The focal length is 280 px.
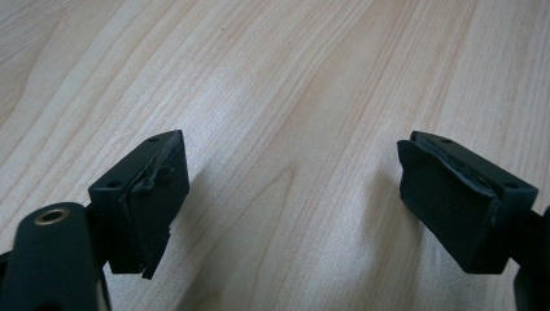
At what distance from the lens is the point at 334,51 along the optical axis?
0.128 m

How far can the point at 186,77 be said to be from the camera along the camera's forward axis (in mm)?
122

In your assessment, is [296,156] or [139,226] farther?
[296,156]

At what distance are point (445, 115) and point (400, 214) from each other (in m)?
0.048

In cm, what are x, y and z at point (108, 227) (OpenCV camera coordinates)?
(-3.6, 1.5, 6.0)

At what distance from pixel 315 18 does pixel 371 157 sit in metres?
0.076

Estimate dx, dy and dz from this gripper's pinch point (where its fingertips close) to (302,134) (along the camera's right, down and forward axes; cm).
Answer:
(0.6, -0.4, 0.3)

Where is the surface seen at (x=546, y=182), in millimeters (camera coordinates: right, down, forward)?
(100, 10, 103)

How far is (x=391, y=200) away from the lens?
0.327ft

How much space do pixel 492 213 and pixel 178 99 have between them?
110 millimetres

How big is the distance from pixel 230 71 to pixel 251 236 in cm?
7.1

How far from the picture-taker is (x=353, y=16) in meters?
0.138

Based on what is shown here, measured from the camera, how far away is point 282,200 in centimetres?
10.0

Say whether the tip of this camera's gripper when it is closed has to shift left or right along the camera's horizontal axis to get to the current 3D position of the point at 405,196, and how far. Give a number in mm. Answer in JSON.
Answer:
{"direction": "right", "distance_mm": 41}

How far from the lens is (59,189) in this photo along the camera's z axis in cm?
10.1

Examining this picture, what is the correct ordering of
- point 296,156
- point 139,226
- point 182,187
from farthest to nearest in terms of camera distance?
point 296,156, point 182,187, point 139,226

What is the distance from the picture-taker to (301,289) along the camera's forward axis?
0.088 metres

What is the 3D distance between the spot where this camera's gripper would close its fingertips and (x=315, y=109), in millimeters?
20

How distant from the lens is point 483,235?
6.3cm

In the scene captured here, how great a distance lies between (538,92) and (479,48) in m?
0.031

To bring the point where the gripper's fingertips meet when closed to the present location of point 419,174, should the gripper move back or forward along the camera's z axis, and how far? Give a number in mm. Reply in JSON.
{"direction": "back", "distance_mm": 27}

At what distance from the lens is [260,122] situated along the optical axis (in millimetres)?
113

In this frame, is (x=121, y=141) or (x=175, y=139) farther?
(x=121, y=141)

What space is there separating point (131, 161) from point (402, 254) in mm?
86

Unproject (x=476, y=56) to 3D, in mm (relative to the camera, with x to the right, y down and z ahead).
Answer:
(92, -46, 127)

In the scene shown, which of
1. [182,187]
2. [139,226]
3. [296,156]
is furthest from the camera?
[296,156]

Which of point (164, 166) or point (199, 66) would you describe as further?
point (199, 66)
